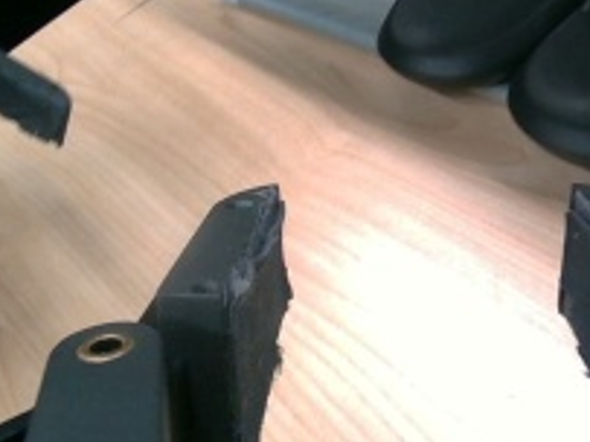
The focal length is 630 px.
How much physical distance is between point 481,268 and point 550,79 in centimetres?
8.2

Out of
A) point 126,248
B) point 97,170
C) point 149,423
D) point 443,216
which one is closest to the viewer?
point 149,423

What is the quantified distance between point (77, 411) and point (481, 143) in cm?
25.7

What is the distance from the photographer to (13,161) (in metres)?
0.434

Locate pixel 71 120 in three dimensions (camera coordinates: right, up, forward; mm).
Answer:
(-146, 67, 437)

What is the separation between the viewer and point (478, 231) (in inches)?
10.34

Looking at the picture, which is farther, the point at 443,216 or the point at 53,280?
the point at 53,280

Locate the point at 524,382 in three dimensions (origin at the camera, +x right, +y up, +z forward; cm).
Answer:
(8.2, -5.8, 21.9)

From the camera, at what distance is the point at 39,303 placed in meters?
0.342

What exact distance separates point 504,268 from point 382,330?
0.055 m

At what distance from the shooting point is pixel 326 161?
1.059 ft

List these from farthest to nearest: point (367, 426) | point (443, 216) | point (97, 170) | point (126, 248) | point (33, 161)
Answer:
point (33, 161) > point (97, 170) > point (126, 248) > point (443, 216) > point (367, 426)

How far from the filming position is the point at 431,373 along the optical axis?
0.235m

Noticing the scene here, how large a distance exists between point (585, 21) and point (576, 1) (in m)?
0.021

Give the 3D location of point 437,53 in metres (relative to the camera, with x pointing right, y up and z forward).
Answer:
(0.066, 0.078, 0.285)

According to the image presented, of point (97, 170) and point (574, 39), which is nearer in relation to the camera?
point (574, 39)

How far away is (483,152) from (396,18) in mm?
82

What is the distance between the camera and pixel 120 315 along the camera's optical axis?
31.5cm

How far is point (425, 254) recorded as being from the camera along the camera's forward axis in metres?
0.267

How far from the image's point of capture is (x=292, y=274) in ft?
0.946

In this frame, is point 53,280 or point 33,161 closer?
point 53,280

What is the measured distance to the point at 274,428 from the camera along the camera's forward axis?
0.248m

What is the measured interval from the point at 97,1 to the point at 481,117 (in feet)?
1.209
